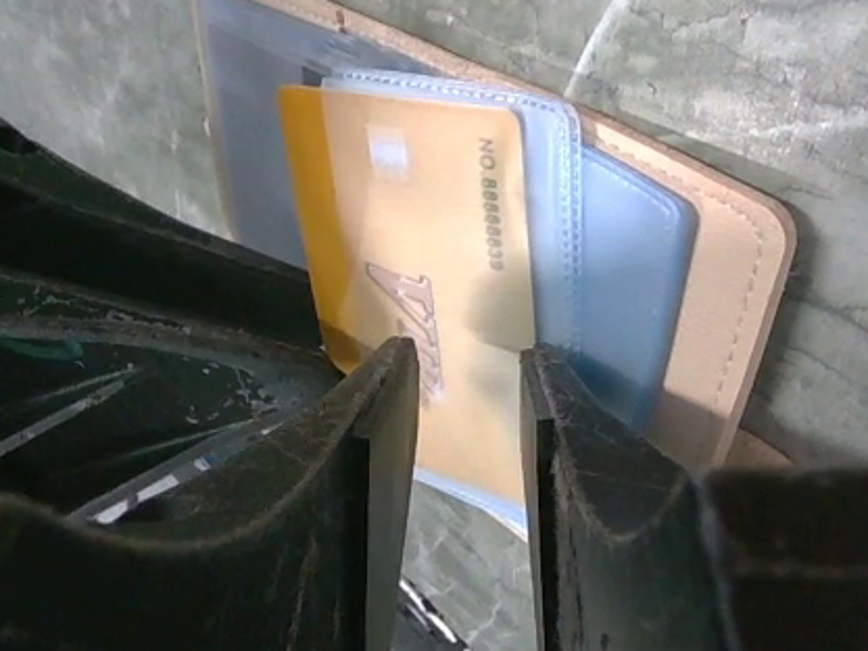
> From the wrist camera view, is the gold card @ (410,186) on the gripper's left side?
Yes
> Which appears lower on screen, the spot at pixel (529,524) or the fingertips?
The spot at pixel (529,524)
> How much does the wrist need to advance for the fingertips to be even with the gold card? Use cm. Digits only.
2.4
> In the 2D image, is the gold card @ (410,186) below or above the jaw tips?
Above
